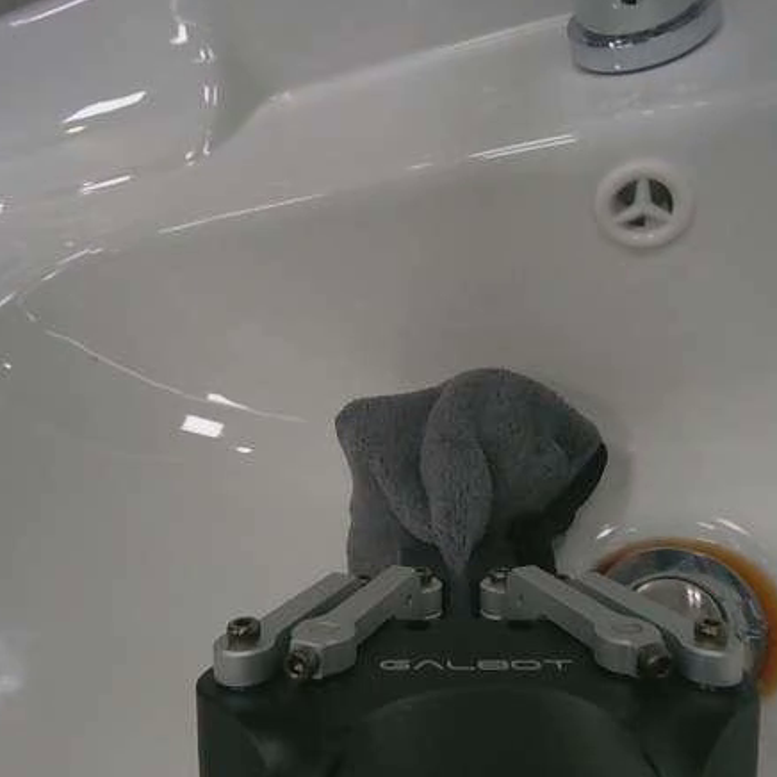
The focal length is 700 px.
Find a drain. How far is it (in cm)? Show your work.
Pixel: (646, 205)
Endpoints: (594, 204), (692, 204)
Size in pixels = 692 - 594 = 98 px
Actual size ≈ 2.9 cm
Distance from the camera = focal length * actual size / size in pixels = 700 * 2.9 / 98 = 20.7 cm
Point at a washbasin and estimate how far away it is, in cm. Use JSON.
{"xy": [166, 225], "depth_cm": 27.8}
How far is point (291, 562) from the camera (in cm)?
27.8
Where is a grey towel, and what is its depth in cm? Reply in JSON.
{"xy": [474, 466], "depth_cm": 19.0}
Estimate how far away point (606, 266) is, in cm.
22.4
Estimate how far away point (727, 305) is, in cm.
21.8
